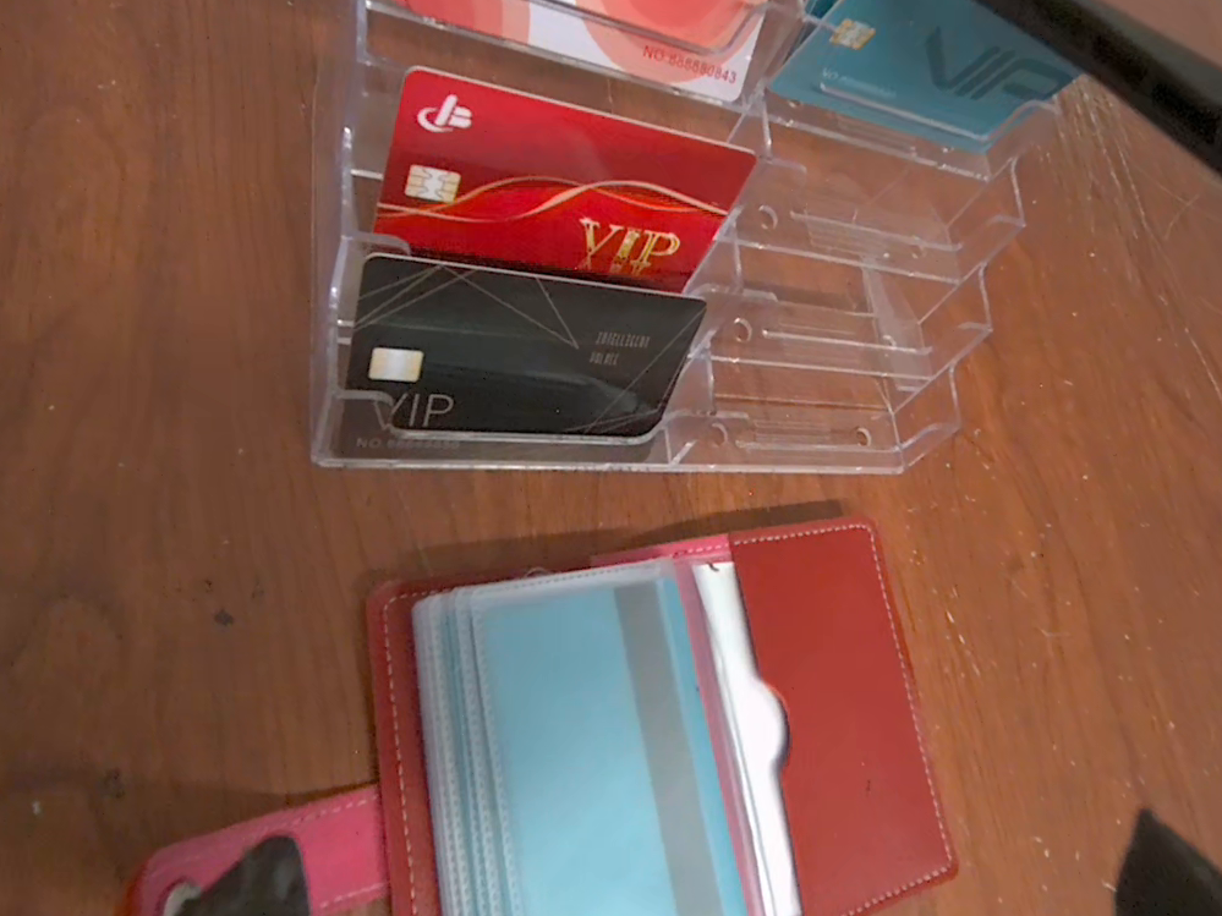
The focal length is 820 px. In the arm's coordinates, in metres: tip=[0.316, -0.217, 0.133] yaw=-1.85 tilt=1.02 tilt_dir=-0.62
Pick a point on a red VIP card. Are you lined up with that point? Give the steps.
Red VIP card: at (557, 195)
Where the gripper would land if it went straight down: (470, 864)
Offset right in the picture ≈ -0.008 m, after correcting for the viewing angle (in raw pixels, the point is right of the landing spot)
Offset up in the picture ≈ 0.135 m
Picture right, in the arm's axes = (cos(yaw), sin(yaw)) = (cos(-1.85), sin(-1.85)) = (-0.276, -0.961)
Picture up, in the arm's axes = (-sin(yaw), cos(yaw)) = (0.961, -0.276)
Move = offset right × picture right + offset up × picture up = -0.008 × (-0.276, -0.961) + 0.135 × (0.961, -0.276) = (0.132, -0.030) m
Target = tip + move = (0.316, -0.217) + (0.132, -0.030) = (0.448, -0.247) m
Distance to move = √(0.132² + (-0.030)²) = 0.135 m
Lined up (within 0.02 m)? 0.135 ≥ 0.02, so no
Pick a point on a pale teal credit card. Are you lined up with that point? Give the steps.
Pale teal credit card: at (581, 779)
Where the gripper would land if it went straight down: (470, 864)
Offset right in the picture ≈ 0.023 m
Offset up in the picture ≈ 0.016 m
Picture right, in the arm's axes = (cos(yaw), sin(yaw)) = (cos(-1.85), sin(-1.85)) = (-0.276, -0.961)
Picture up, in the arm's axes = (-sin(yaw), cos(yaw)) = (0.961, -0.276)
Move = offset right × picture right + offset up × picture up = 0.023 × (-0.276, -0.961) + 0.016 × (0.961, -0.276) = (0.009, -0.027) m
Target = tip + move = (0.316, -0.217) + (0.009, -0.027) = (0.325, -0.244) m
Distance to move = √(0.009² + (-0.027)²) = 0.028 m
Lined up (within 0.02 m)? 0.028 ≥ 0.02, so no
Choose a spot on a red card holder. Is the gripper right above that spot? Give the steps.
Red card holder: at (834, 714)
Where the gripper would land if it went straight down: (470, 864)
Offset right in the picture ≈ 0.104 m
Offset up in the picture ≈ 0.035 m
Picture right, in the arm's axes = (cos(yaw), sin(yaw)) = (cos(-1.85), sin(-1.85)) = (-0.276, -0.961)
Picture up, in the arm's axes = (-sin(yaw), cos(yaw)) = (0.961, -0.276)
Move = offset right × picture right + offset up × picture up = 0.104 × (-0.276, -0.961) + 0.035 × (0.961, -0.276) = (0.005, -0.110) m
Target = tip + move = (0.316, -0.217) + (0.005, -0.110) = (0.321, -0.327) m
Distance to move = √(0.005² + (-0.110)²) = 0.110 m
Lined up (within 0.02 m)? 0.110 ≥ 0.02, so no
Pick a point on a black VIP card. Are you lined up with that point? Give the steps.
Black VIP card: at (516, 360)
Where the gripper would land if it went straight down: (470, 864)
Offset right in the picture ≈ -0.006 m, after correcting for the viewing angle (in raw pixels, the point is right of the landing spot)
Offset up in the picture ≈ 0.105 m
Picture right, in the arm's axes = (cos(yaw), sin(yaw)) = (cos(-1.85), sin(-1.85)) = (-0.276, -0.961)
Picture up, in the arm's axes = (-sin(yaw), cos(yaw)) = (0.961, -0.276)
Move = offset right × picture right + offset up × picture up = -0.006 × (-0.276, -0.961) + 0.105 × (0.961, -0.276) = (0.103, -0.023) m
Target = tip + move = (0.316, -0.217) + (0.103, -0.023) = (0.419, -0.240) m
Distance to move = √(0.103² + (-0.023)²) = 0.106 m
Lined up (within 0.02 m)? 0.106 ≥ 0.02, so no
